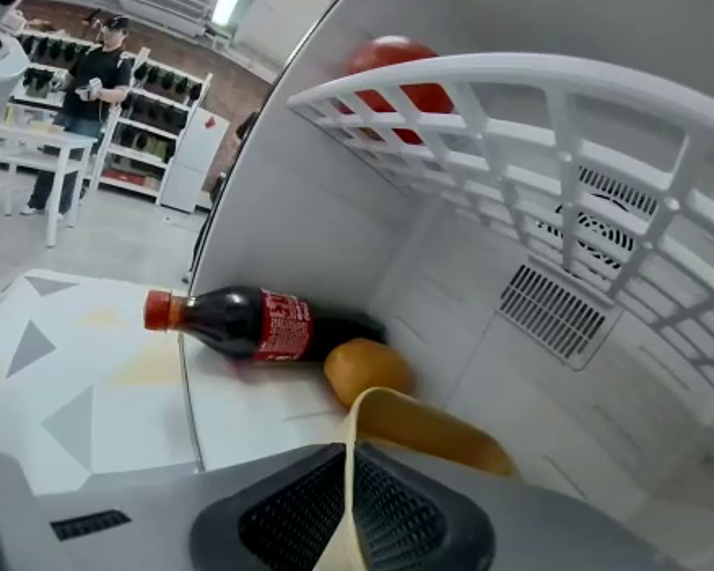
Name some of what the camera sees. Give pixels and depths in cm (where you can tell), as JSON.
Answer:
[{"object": "open mini fridge", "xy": [594, 391]}, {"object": "red ball-like fruit", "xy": [392, 51]}, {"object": "orange", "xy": [365, 370], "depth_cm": 19.4}, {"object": "container", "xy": [435, 436], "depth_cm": 15.4}, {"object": "cola bottle", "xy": [251, 326], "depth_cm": 17.5}]

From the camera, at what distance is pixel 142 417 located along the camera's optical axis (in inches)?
5.70

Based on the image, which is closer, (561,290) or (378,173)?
(561,290)

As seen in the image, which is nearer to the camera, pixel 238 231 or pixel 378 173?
pixel 238 231

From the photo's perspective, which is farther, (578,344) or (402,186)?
(402,186)

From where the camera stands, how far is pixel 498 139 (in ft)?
0.275

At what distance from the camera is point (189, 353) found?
17.5 centimetres

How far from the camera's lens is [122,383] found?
0.159 m

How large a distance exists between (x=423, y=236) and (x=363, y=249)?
2.96 inches

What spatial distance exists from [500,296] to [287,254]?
202 mm

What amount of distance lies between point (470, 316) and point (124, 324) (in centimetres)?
37.9

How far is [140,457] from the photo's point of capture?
4.60 inches

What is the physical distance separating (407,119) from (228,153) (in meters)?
4.444

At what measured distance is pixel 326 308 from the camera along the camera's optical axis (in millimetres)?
274

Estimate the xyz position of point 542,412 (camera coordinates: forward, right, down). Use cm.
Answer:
(16.0, 15.6, 10.0)

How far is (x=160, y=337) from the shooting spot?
231 mm

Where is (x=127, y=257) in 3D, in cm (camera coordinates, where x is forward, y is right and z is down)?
(157.4, -186.4, -28.7)

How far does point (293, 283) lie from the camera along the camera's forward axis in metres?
0.241
